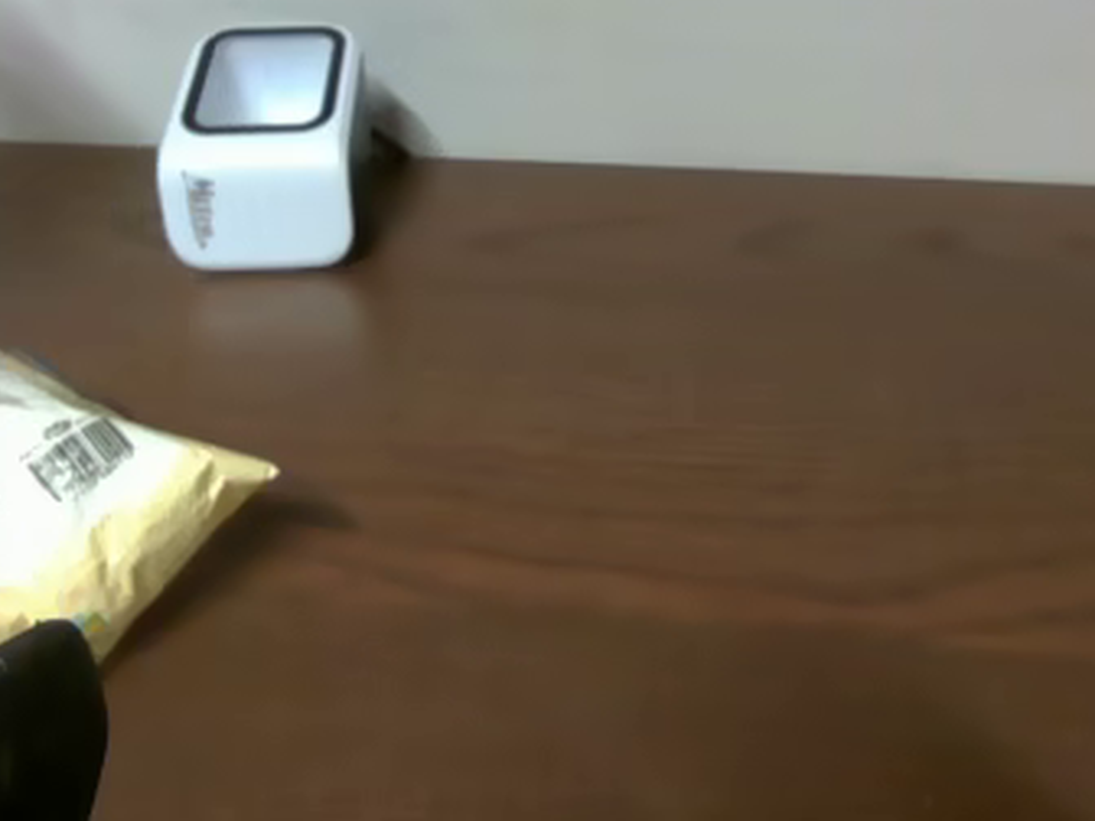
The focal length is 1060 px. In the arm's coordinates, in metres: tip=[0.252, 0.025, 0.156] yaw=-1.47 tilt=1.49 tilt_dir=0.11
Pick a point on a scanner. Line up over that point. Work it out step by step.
Scanner: at (262, 144)
Where the gripper would land: below the picture
Offset right in the picture ≈ -0.168 m
Offset up in the picture ≈ 0.388 m
Picture right, in the arm's axes = (cos(yaw), sin(yaw)) = (cos(-1.47), sin(-1.47)) = (0.101, -0.995)
Picture up, in the arm's axes = (-sin(yaw), cos(yaw)) = (0.995, 0.101)
Move = offset right * picture right + offset up * picture up = -0.168 * (0.101, -0.995) + 0.388 * (0.995, 0.101) = (0.369, 0.206) m
Goal = tip + move = (0.252, 0.025) + (0.369, 0.206) = (0.621, 0.231) m
Length of the move = sqrt(0.369^2 + 0.206^2) = 0.423 m
Lined up to begin with (within 0.02 m)? 0.423 >= 0.02, so no
